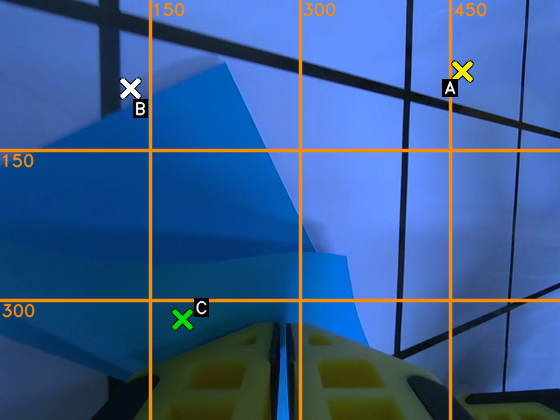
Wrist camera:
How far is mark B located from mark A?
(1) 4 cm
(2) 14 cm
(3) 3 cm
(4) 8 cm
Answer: 2
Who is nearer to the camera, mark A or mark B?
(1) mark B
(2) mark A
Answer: 1
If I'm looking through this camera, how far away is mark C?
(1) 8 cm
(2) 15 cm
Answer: 1
